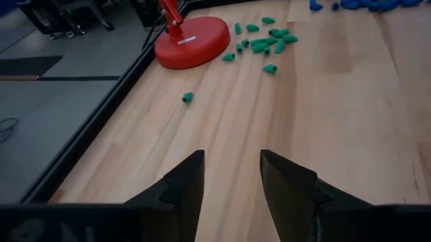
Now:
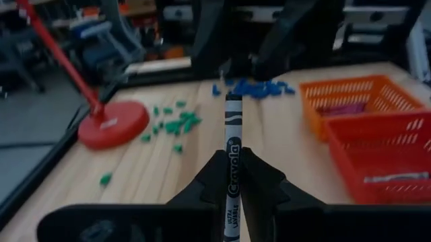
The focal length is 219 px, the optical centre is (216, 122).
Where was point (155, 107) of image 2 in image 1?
[237, 24]
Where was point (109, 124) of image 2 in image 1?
[187, 40]
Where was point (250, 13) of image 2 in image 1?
out of view
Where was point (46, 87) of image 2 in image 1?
[114, 24]
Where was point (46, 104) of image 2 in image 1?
[115, 41]
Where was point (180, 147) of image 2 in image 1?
[274, 67]
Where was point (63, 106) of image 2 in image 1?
[130, 43]
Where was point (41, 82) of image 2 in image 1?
[110, 19]
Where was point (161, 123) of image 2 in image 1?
[246, 41]
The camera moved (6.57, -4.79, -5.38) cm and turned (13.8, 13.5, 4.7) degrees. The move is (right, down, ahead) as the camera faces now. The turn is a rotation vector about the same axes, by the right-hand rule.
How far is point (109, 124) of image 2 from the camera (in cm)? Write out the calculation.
Match in image 1: (187, 40)
Lens distortion: small
Corrected for the turn = (187, 40) rotated by (-13.8, -13.5, -4.7) degrees = (130, 98)
Disparity in y = 98 − 124 = -26 px
Pixels from centre = 98 − 122 = -24 px
Depth = (focal length × move down − pixels from centre × move ahead) ÷ disparity = (219 × (-4.79) − (-24) × (-5.38)) ÷ (-26) = (-1049.01 − 129.12) ÷ (-26) = -1178.13 ÷ (-26) = 45.3 cm
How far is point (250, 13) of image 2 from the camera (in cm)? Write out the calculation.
Match in image 1: out of view, so can't triangulate
Depth by eye ≈ 16.0 cm
